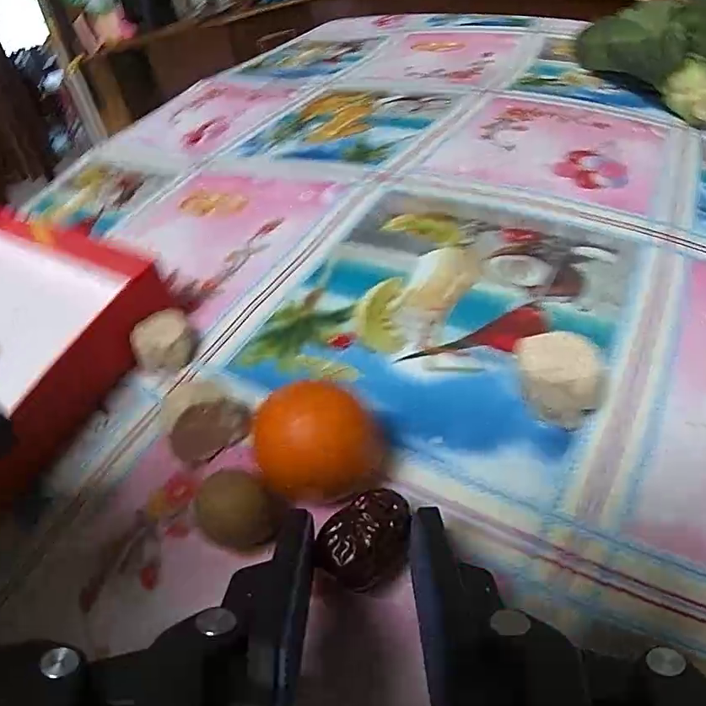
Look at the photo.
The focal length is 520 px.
(1) If a robot used the brown kiwi at pixel 239,508's position as its estimate of where the dark red date at pixel 364,540 is, which way would that estimate be off in the image, left or right?
Solution: left
(2) Which would survive longer if the image were gradually cropped from the right: the brown kiwi at pixel 239,508 or the dark red date at pixel 364,540?
Solution: the brown kiwi
